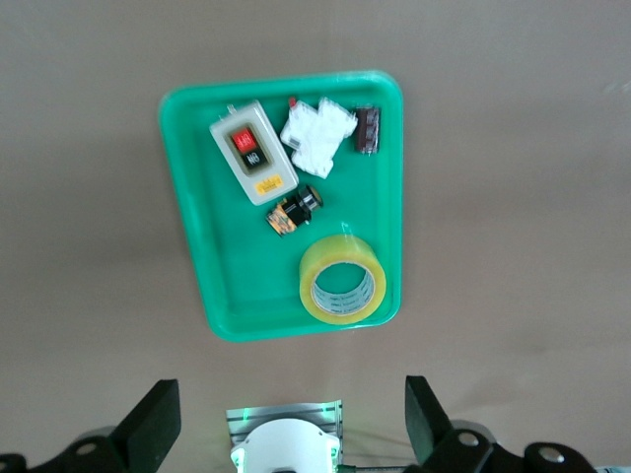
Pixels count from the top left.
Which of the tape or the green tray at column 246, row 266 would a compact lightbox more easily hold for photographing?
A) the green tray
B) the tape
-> B)
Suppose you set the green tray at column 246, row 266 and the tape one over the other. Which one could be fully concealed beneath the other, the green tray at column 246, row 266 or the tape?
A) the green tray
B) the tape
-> B)
